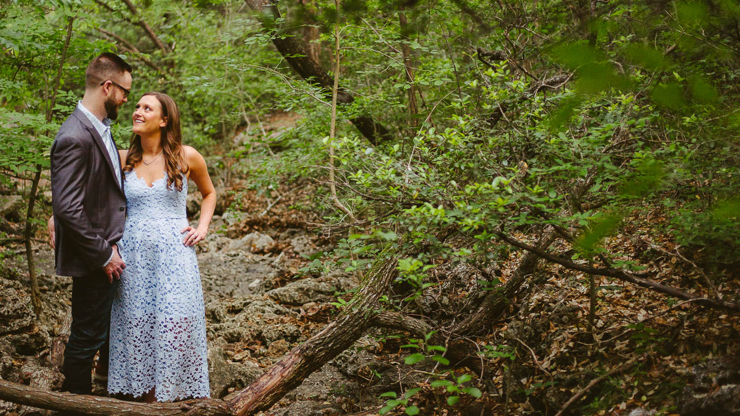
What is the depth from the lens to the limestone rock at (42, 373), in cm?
405.1
